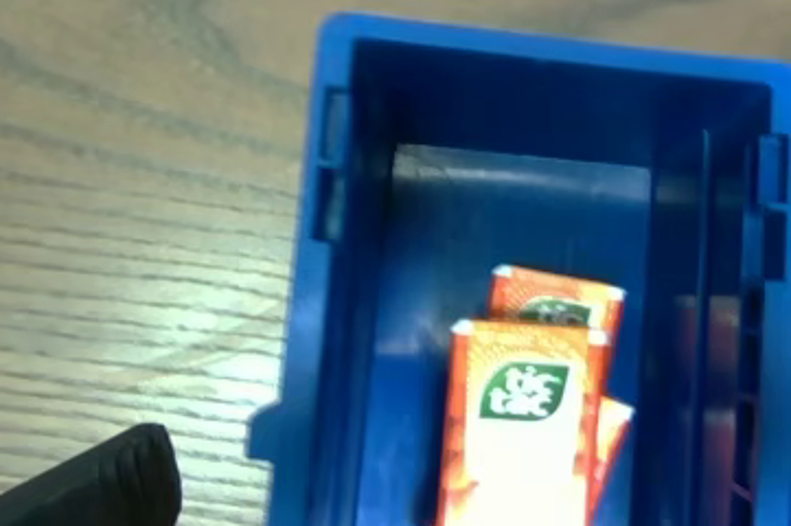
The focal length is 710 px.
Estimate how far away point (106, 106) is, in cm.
21.7
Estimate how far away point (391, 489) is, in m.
0.207
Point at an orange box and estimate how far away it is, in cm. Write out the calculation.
Position in the image: (522, 391)
Edge pixels: (444, 456), (590, 474)
Span in the image = √((590 - 444)² + (474 - 456)²) = 147 px
Physical span ≈ 3.5 cm
Distance = focal length · physical span / span in the image = 710 · 3.5 / 147 = 16.9 cm
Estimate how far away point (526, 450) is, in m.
0.167
